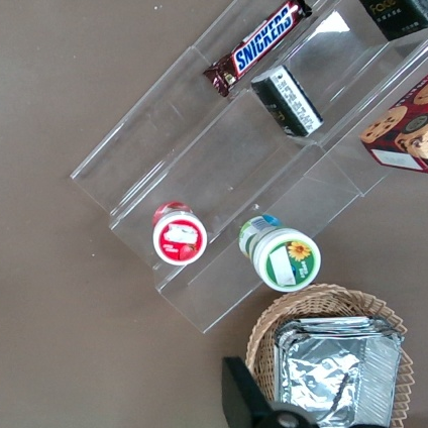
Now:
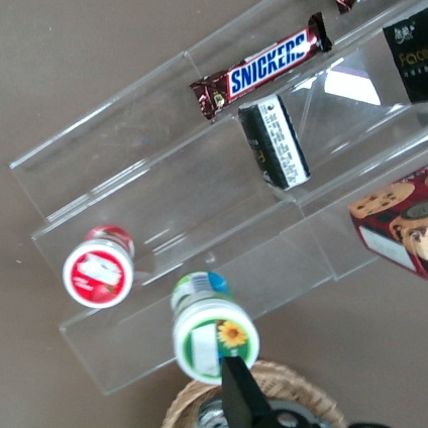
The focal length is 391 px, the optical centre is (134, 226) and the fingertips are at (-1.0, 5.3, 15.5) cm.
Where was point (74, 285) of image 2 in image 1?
[164, 251]
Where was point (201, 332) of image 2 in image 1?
[276, 254]
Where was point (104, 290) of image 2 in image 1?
[188, 249]
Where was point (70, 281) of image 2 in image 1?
[160, 249]
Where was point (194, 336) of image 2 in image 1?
[272, 259]
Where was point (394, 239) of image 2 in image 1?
[400, 151]
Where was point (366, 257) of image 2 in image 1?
[382, 172]
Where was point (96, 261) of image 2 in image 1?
[177, 228]
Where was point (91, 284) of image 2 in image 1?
[176, 247]
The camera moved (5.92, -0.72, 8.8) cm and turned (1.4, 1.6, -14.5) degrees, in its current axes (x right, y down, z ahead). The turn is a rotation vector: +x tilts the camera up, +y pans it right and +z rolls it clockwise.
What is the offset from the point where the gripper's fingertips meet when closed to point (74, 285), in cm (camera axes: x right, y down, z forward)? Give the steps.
In image 1: (164, 251)
Lens distortion: small
Corrected for the turn = (164, 251) rotated by (-1.4, -1.6, 14.5) degrees = (145, 266)
Disparity in x = 145 - 74 = 71 px
Pixels from centre = 145 - 134 = 11 px
Depth = (focal length * move right - pixels from centre * move ahead) / disparity = (391 * 5.92 - 11 * 8.8) / 71 = (2314.72 - 96.8) / 71 = 2217.92 / 71 = 31.2 cm
Right of the camera = (x - centre x) * depth / focal length = (74 - 134) * 31.2 / 391 = -4.8 cm
Down from the camera = (y - centre y) * depth / focal length = (285 - 226) * 31.2 / 391 = 4.7 cm
Offset = (right, down, depth) - fingertips = (-4.8, 4.7, 31.2) - (-1.0, 5.3, 15.5) = (-3.8, -0.6, 15.7) cm
If I closed now, would that point be between the fingertips? no
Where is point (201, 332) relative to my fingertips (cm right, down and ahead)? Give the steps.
In image 1: (276, 254)
Lens distortion: small
Corrected for the turn = (276, 254) rotated by (-1.4, -1.6, 14.5) degrees = (252, 296)
Disparity in x = 252 - 201 = 51 px
Pixels from centre = 252 - 134 = 118 px
Depth = (focal length * move right - pixels from centre * move ahead) / disparity = (391 * 5.92 - 118 * 8.8) / 51 = (2314.72 - 1038.4) / 51 = 1276.32 / 51 = 25.0 cm
Right of the camera = (x - centre x) * depth / focal length = (201 - 134) * 25.0 / 391 = 4.3 cm
Down from the camera = (y - centre y) * depth / focal length = (332 - 226) * 25.0 / 391 = 6.8 cm
Offset = (right, down, depth) - fingertips = (4.3, 6.8, 25.0) - (-1.0, 5.3, 15.5) = (5.3, 1.5, 9.5) cm
If I closed now, would that point be between the fingertips? no
